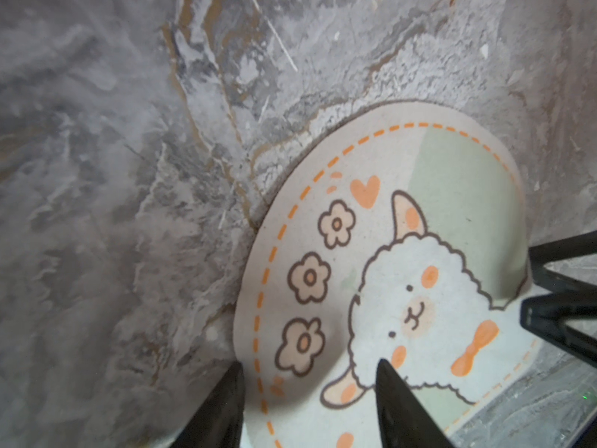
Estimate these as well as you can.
Query: How much distance separates the camera from the spot at (492, 174)?
[A] 0.130 metres
[B] 0.083 metres
Result: [A] 0.130 metres
Query: Which is the closer of the two, the spot at (430, 187) or the spot at (18, 221)?
[A] the spot at (430, 187)
[B] the spot at (18, 221)
Result: [B] the spot at (18, 221)
Query: the spot at (94, 149) further than 0.1 metres from cam
[A] No
[B] Yes
Result: [A] No
Query: does the spot at (218, 252) exceed 0.045 metres in distance from the camera
[A] Yes
[B] No
Result: [A] Yes
